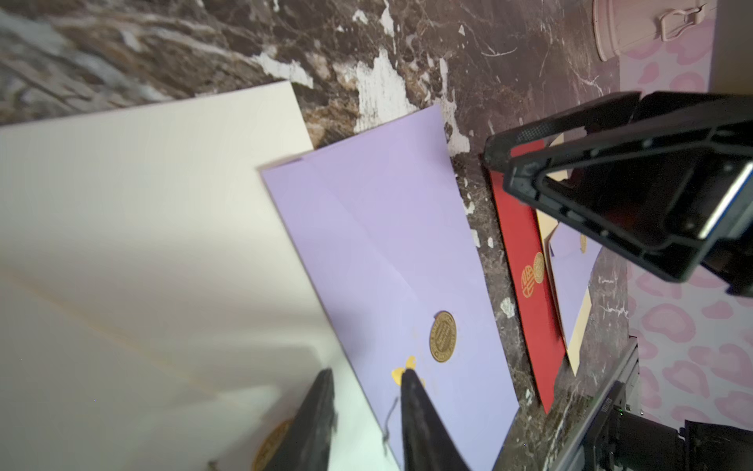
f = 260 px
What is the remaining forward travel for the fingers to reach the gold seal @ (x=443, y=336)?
4.8 centimeters forward.

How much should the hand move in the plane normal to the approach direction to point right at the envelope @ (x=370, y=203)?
Move the gripper 0.1 centimeters to the right and 4.6 centimeters up.

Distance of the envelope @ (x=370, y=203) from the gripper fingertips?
Roughly 6.8 centimeters.

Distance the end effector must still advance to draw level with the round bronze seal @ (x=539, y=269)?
About 13.6 centimeters, forward only.

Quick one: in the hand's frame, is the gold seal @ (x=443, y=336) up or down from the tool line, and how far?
Shift 2.9 centimeters down.

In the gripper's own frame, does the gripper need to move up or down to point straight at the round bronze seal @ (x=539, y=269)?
Go down.

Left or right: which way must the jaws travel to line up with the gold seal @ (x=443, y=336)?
For the gold seal @ (x=443, y=336), it's right.

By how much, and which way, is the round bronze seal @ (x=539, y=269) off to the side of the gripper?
Best guess: 15.5 centimeters to the right.

